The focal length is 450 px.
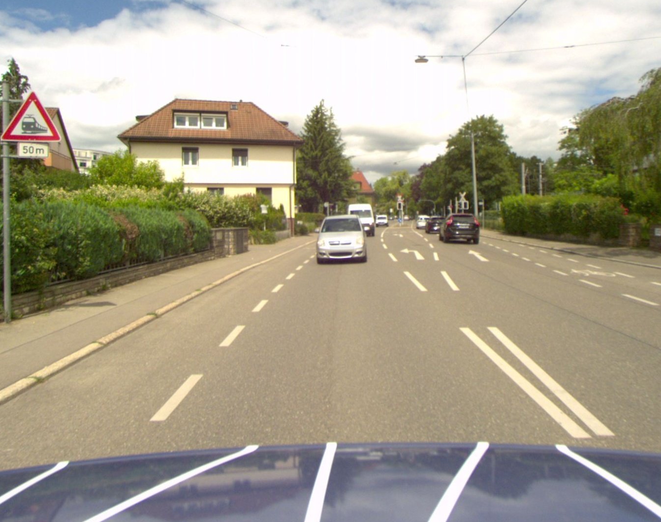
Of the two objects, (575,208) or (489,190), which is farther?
(489,190)

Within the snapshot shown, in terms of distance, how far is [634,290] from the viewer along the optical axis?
32.7ft

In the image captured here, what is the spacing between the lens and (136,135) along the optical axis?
96.8ft

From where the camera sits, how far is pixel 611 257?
1651 centimetres

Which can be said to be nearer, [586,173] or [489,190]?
[586,173]

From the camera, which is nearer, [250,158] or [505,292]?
[505,292]

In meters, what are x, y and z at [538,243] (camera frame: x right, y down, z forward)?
(10.77, -0.94, 23.19)

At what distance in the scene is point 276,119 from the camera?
34.1 meters

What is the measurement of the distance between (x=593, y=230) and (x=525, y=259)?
5.95 meters

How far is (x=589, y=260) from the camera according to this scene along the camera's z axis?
16622 millimetres

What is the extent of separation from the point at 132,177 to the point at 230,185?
759 cm

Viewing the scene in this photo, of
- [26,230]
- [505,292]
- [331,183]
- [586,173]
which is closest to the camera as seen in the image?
[26,230]

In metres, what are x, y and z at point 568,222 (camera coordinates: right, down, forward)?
(12.16, -2.00, 22.80)

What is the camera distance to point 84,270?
8417 mm

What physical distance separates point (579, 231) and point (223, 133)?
76.7 ft

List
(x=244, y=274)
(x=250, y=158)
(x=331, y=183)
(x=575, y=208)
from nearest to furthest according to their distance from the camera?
1. (x=244, y=274)
2. (x=575, y=208)
3. (x=250, y=158)
4. (x=331, y=183)

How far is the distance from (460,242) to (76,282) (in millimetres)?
21517

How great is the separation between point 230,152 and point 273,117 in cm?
525

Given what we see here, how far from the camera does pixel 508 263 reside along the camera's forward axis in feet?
49.6

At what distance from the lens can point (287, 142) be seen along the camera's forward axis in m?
31.7

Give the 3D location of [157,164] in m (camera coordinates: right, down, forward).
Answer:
(-10.64, -5.99, 27.13)

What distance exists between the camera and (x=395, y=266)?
14.2 metres

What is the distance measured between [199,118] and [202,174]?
13.5ft
